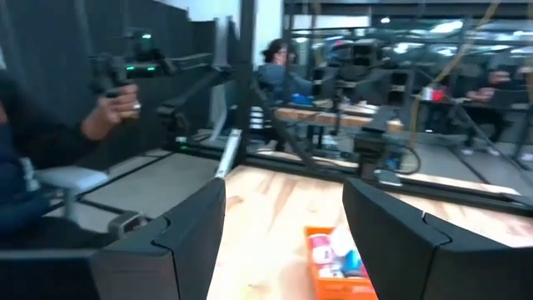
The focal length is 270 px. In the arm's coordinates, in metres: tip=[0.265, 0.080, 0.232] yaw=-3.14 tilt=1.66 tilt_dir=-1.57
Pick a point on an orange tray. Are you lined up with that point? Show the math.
Orange tray: pixel (337, 260)
Spot straight below the gripper: below the image
Offset right in the image ≈ 0.096 m
Offset up in the image ≈ 0.223 m
Image right, in the arm's axes = (cos(yaw), sin(yaw)) = (cos(-3.14), sin(-3.14)) = (-1.000, -0.002)
Image up, in the arm's axes = (-sin(yaw), cos(yaw)) = (0.002, -1.000)
Move = offset right · image right + offset up · image up = 0.096 · (-1.000, -0.002) + 0.223 · (0.002, -1.000) = (-0.096, -0.223) m
New position = tip + move = (0.265, 0.080) + (-0.096, -0.223) = (0.169, -0.143) m
Distance to move = √((-0.096)² + (-0.223)²) = 0.243 m
Lined up (within 0.02 m)? 0.243 ≥ 0.02, so no
